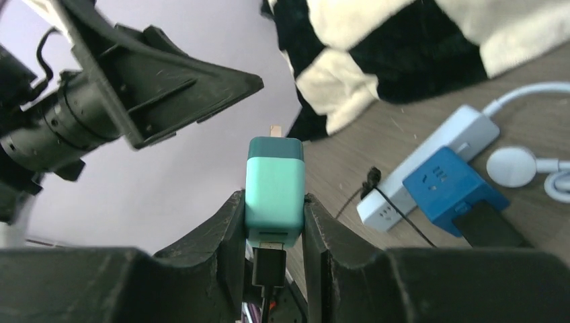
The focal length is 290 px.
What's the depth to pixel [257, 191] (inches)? roughly 5.0 in
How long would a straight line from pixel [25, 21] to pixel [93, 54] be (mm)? roughly 473 mm
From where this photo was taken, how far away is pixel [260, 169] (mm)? roughly 130 mm
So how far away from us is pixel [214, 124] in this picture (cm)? roughly 66.7 cm
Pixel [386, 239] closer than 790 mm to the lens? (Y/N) Y
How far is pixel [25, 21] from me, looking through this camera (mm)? roughly 485 mm
